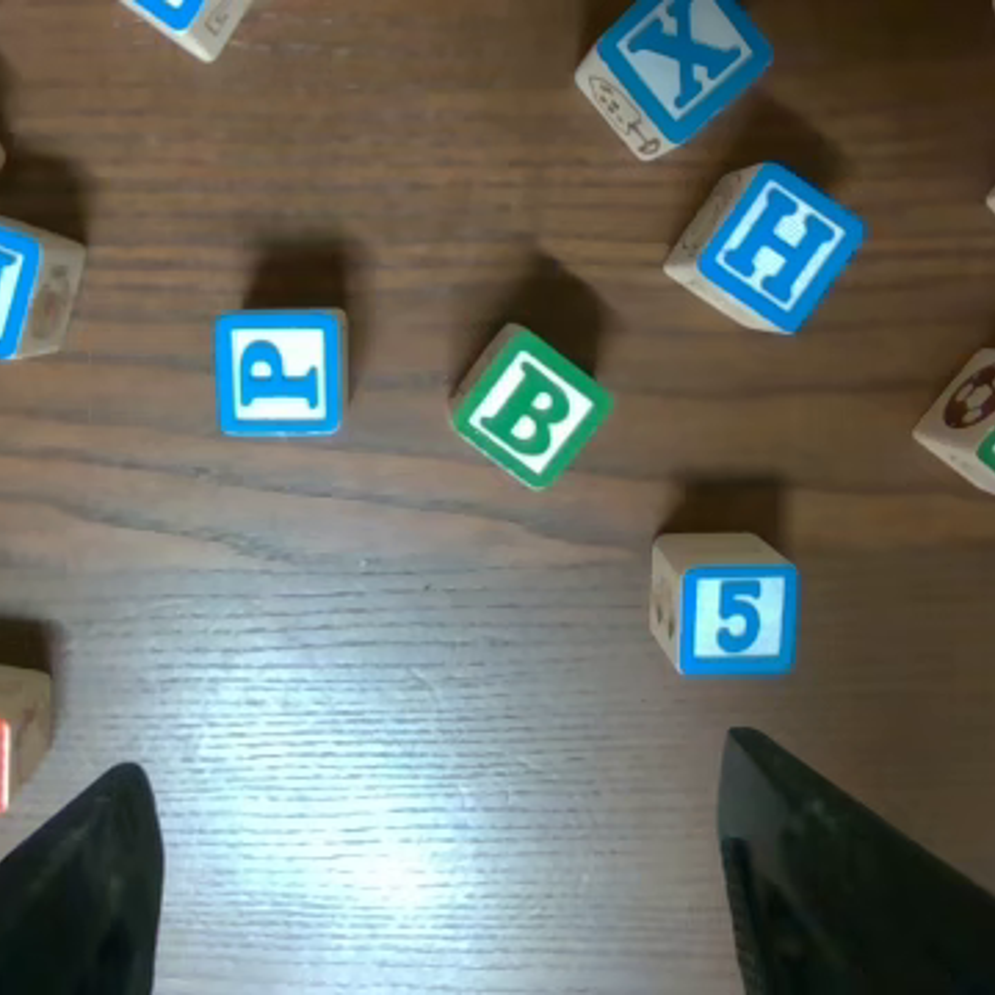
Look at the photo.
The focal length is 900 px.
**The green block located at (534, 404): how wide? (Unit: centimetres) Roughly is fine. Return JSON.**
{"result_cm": 3}

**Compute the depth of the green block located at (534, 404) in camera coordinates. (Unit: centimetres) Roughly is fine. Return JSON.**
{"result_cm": 22}

